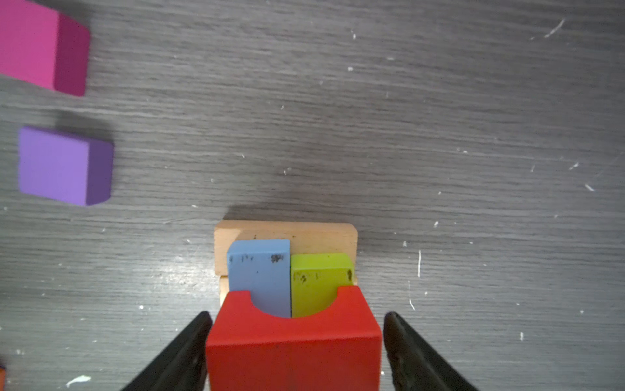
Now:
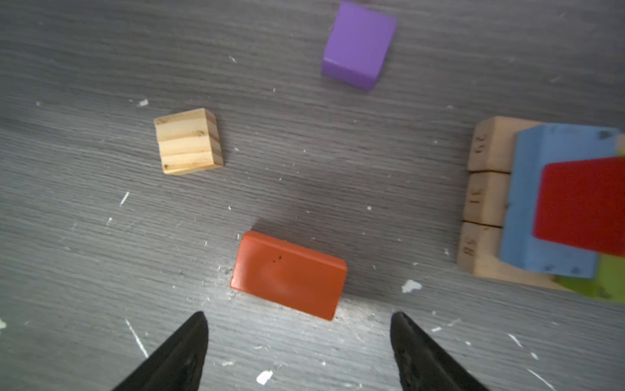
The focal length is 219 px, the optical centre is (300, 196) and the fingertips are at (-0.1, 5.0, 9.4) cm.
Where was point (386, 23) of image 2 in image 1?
[79, 149]
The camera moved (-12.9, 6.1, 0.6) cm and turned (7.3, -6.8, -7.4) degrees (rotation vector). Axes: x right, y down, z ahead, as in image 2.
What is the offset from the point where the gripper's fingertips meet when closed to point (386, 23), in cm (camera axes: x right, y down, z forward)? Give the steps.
In image 1: (79, 149)
Lens distortion: small
With the camera's turn undone = (79, 149) rotated by (-7.3, 6.8, 7.4) degrees = (135, 158)
Shift in x = 135 − 386 = -251 px
Pixels from centre = 135 − 300 = -165 px
Depth = (focal length × move right − pixels from centre × move ahead) / shift = (219 × (-12.9) − (-165) × 0.6) / (-251) = (-2825.1 − (-99)) / (-251) = -2726.1 / (-251) = 10.9 cm
Right of the camera ≈ 4.3 cm
Down from the camera ≈ -8.1 cm
From the fingertips = (right, down, depth) − fingertips = (4.3, -8.1, 10.9) − (-0.1, 5.0, 9.4) = (4.4, -13.1, 1.5) cm
Between the fingers? no
